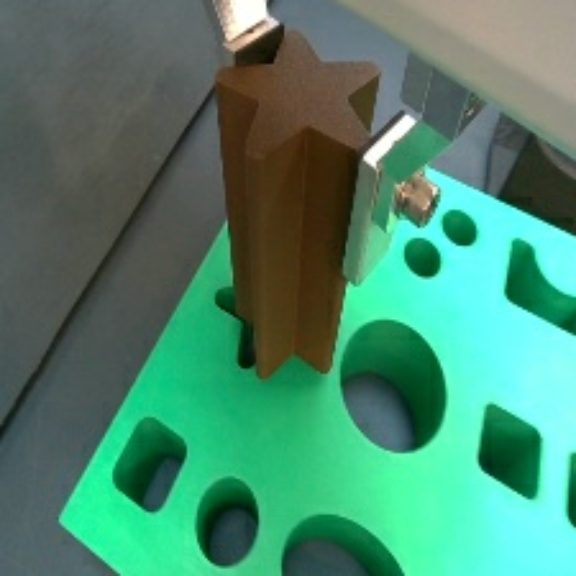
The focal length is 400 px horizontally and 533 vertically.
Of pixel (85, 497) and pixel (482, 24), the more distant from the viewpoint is pixel (85, 497).
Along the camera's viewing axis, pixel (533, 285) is nine inches out.
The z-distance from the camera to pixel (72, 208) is ten inches.
